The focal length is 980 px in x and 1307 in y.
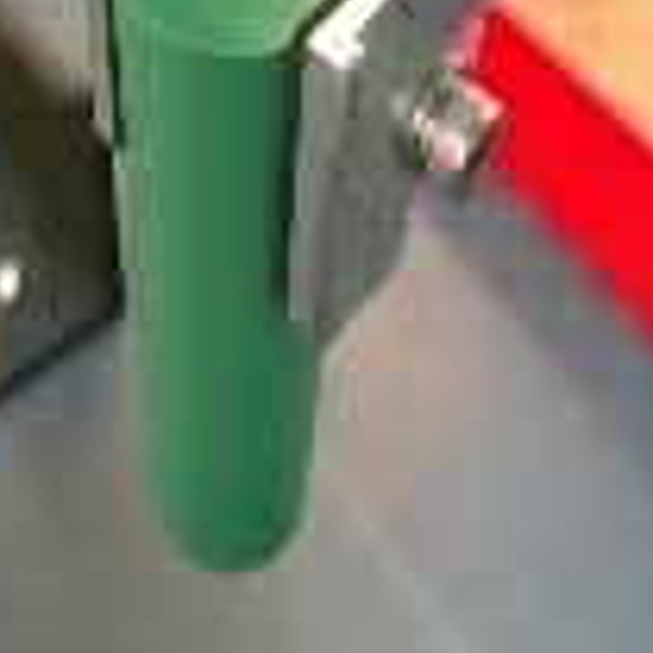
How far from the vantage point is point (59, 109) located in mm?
284

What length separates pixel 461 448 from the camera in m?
0.31

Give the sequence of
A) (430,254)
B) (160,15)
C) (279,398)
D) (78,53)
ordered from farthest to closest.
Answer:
1. (78,53)
2. (430,254)
3. (279,398)
4. (160,15)

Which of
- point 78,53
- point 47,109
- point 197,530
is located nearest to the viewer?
point 197,530

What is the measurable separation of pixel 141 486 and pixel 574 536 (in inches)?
5.10

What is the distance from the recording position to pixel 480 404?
321 mm

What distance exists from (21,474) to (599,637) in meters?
0.17

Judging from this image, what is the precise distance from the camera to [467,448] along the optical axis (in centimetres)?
31.1

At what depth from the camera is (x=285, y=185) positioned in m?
0.13

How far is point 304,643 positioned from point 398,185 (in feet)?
0.55

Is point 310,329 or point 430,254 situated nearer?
point 310,329

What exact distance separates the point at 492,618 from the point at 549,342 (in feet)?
0.27

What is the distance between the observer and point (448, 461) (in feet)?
1.01

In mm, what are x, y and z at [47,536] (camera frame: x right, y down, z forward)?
(-83, 47, 282)

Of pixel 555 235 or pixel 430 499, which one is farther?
pixel 555 235

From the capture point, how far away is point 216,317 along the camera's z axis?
144 millimetres

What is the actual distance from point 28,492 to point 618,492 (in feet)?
0.59

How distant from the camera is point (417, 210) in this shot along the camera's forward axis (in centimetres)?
35.9

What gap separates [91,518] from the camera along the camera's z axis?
11.28 inches

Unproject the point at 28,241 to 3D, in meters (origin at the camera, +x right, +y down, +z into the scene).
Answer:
(-0.102, -0.022, 0.327)

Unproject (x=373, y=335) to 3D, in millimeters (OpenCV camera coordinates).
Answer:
(15, 3, 330)

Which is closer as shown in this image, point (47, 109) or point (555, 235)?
point (47, 109)

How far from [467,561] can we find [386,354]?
0.06 m
